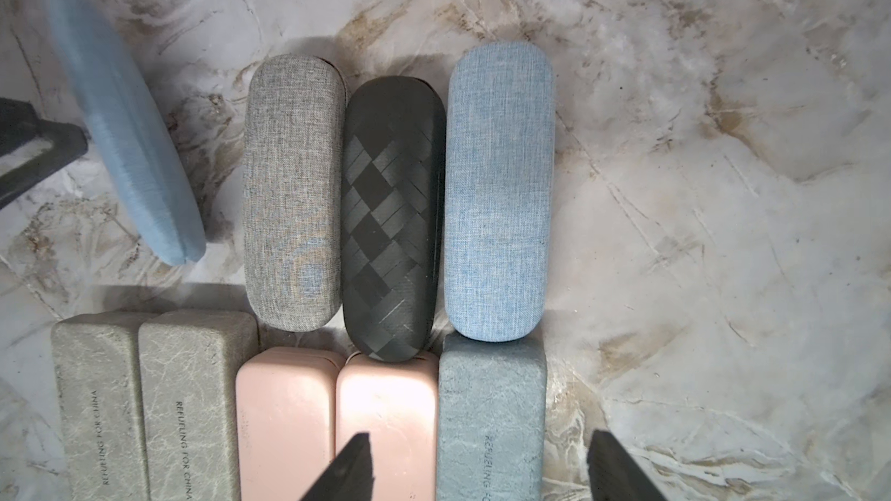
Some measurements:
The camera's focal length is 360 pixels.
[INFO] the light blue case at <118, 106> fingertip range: 277 millimetres
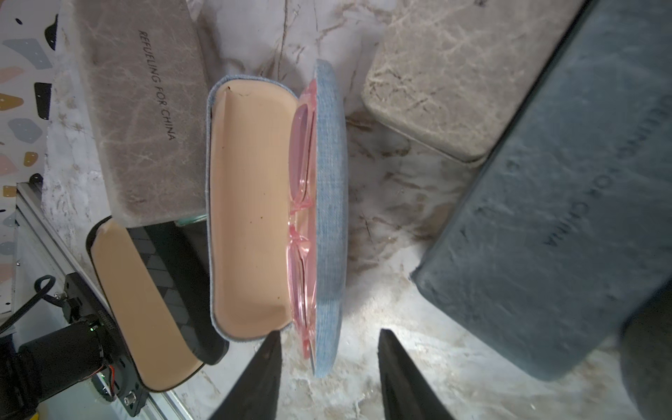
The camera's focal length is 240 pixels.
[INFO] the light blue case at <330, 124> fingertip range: 86 millimetres
